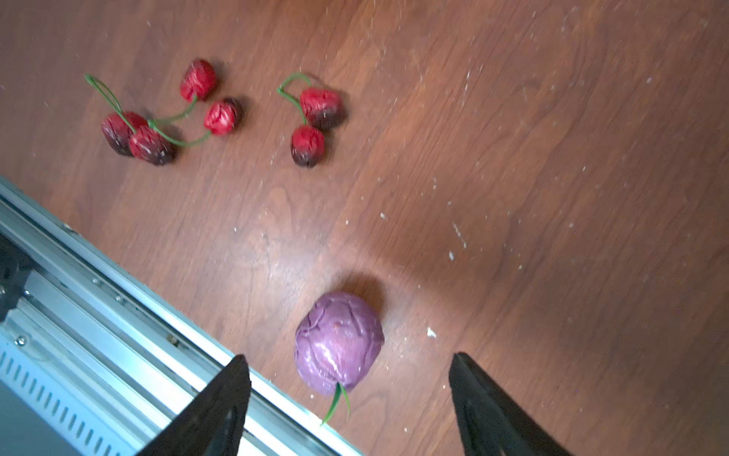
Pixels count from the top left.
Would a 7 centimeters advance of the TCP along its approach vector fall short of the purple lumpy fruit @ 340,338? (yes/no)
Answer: no
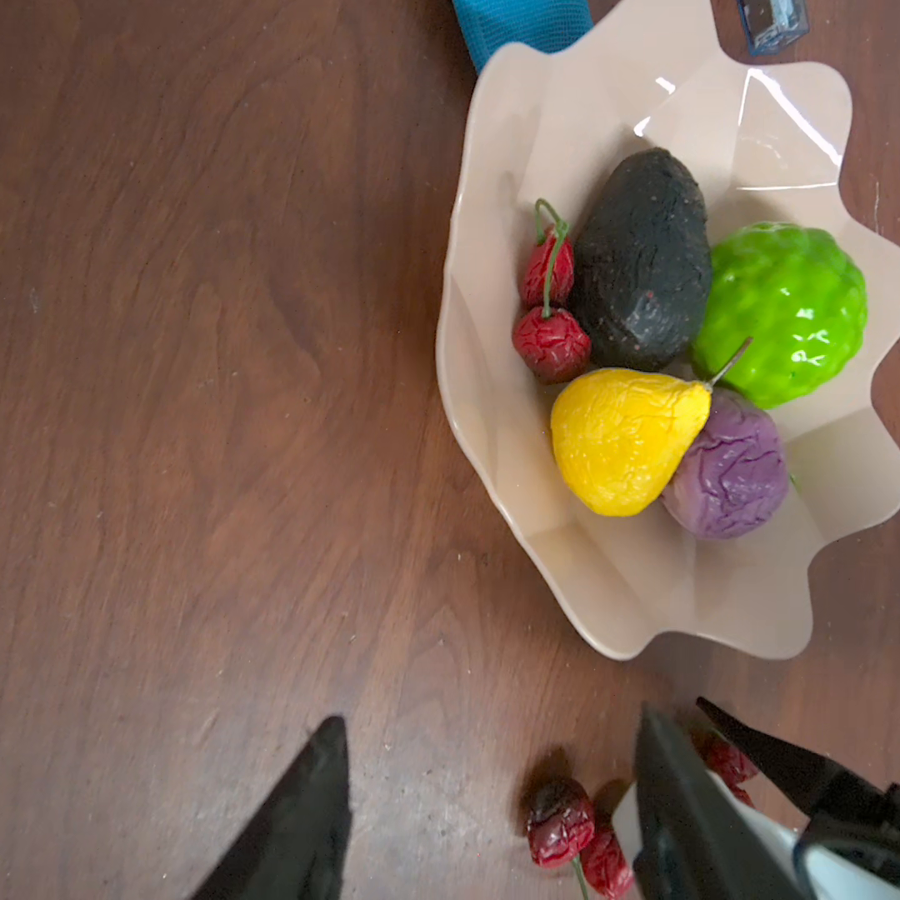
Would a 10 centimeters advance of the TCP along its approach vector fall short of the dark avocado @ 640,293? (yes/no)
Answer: yes
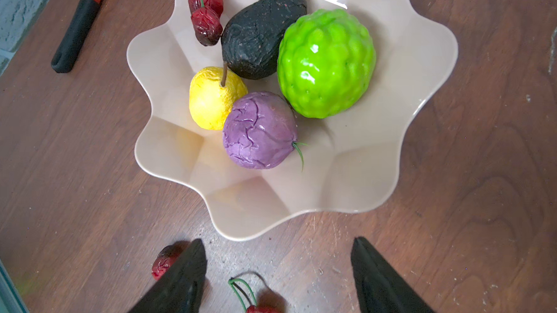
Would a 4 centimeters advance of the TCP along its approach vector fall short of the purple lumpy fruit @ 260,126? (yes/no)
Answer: yes
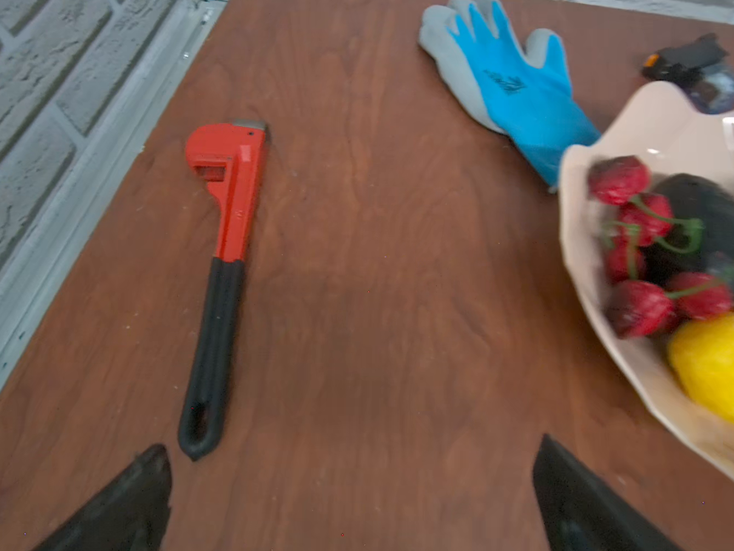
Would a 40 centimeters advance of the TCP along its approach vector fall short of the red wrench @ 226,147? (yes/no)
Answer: no
